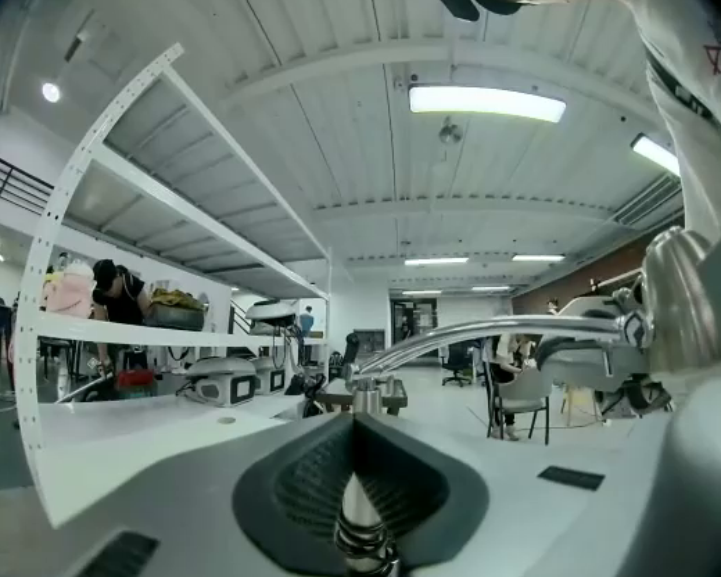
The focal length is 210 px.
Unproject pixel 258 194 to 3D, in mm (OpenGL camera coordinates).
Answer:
(-577, 548, -1083)

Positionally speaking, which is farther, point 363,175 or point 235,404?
point 363,175

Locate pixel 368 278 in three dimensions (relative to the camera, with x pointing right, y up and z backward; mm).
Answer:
(188, 259, -5147)

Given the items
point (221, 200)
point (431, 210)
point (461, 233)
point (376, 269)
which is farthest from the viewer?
point (376, 269)

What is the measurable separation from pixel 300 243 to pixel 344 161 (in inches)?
43.45

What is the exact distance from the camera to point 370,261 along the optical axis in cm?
460.8

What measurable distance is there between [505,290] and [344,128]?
540.2 centimetres

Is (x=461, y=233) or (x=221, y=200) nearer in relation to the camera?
(x=221, y=200)

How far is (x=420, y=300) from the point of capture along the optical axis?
4.963 meters

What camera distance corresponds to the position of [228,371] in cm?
89.4

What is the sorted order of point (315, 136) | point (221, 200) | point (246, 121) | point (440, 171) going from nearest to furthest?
point (221, 200)
point (246, 121)
point (315, 136)
point (440, 171)

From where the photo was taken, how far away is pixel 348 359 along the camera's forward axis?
118.88 inches

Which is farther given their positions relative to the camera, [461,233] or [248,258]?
[461,233]

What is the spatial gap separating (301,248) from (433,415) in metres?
2.569

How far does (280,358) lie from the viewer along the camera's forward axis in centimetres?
136.9

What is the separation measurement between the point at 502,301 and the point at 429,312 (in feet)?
6.812

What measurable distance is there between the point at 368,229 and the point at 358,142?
1.719 m

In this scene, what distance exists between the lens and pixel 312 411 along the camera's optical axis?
185.9cm

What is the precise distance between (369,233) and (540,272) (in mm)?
4774

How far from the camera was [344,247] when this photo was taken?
417.2cm

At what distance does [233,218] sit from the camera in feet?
4.263

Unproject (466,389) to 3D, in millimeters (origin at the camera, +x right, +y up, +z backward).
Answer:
(2118, -1952, -3630)

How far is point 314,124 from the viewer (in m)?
1.606
